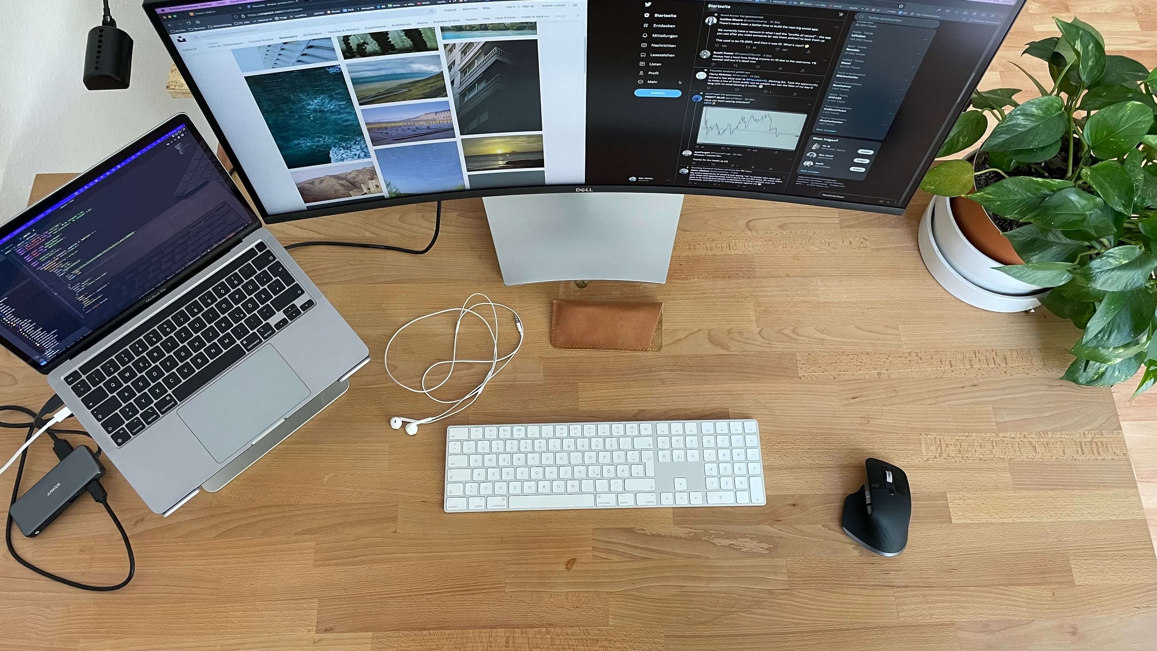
depth of the white ceramic planter at (969, 265) (meters): 1.141
longer object the apple magic keyboard at (604, 466) vs the laptop keyboard at (188, 344): apple magic keyboard
